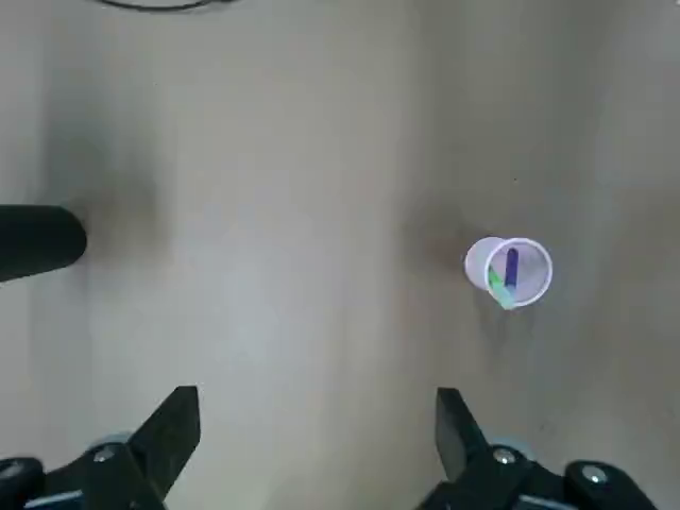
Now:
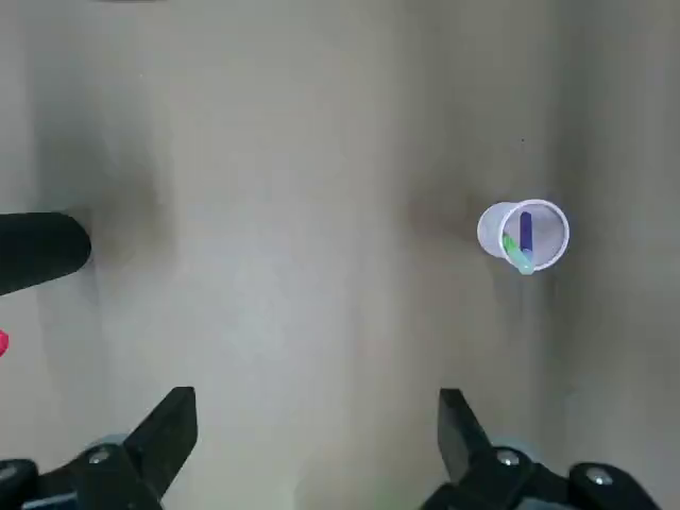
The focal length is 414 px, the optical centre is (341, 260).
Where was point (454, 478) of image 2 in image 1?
on the gripper
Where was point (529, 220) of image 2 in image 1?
[516, 257]
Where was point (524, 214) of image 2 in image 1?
[511, 250]
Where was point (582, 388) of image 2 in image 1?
[554, 424]
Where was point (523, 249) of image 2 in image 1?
[507, 284]
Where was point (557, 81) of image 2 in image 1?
[553, 127]
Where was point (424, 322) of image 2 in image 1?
[406, 346]
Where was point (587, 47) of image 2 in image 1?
[583, 98]
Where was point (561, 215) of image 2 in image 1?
[546, 256]
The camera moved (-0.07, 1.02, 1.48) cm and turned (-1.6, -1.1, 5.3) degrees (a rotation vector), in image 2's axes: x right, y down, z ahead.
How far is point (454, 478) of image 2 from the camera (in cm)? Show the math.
Same point in image 1: it moves with the camera, so can't triangulate
Estimated depth ≈ 12.1 cm
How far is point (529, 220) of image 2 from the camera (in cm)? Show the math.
Same point in image 1: (516, 257)
Lens distortion: small
Without the rotation = (516, 257) rotated by (1.6, 1.1, -5.3) degrees = (524, 229)
Parallax in y = 229 − 220 = 9 px, too small to triangulate
Estimated depth ≈ 58.6 cm
